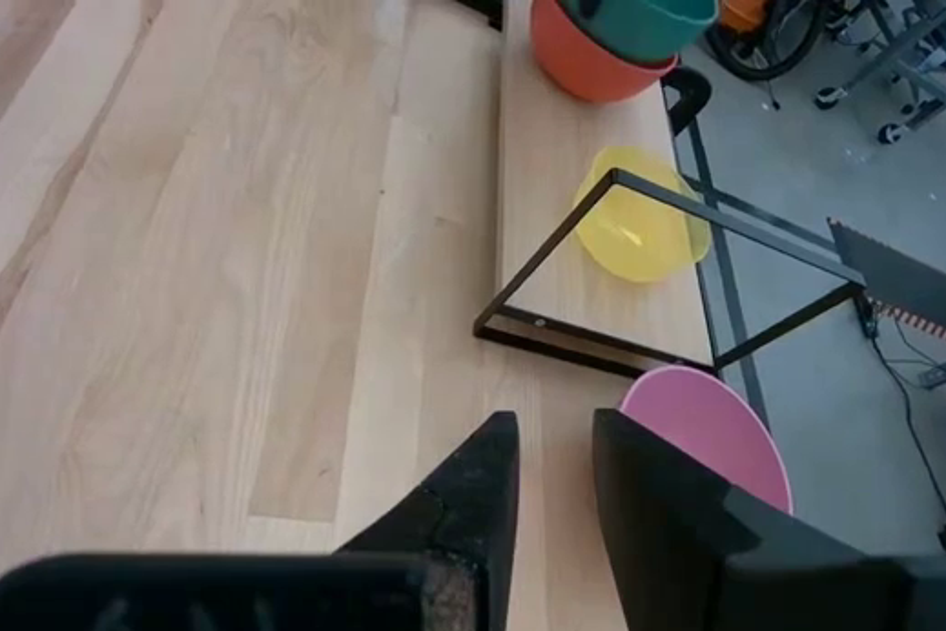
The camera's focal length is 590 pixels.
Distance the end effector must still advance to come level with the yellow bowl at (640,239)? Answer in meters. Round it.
0.41
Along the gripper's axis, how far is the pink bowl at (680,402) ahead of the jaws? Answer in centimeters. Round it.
29
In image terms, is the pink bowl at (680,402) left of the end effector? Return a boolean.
false
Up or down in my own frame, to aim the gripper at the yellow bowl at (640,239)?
down
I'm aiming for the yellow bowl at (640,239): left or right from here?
right
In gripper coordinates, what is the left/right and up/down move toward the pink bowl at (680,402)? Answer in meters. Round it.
right: 0.13 / down: 0.14
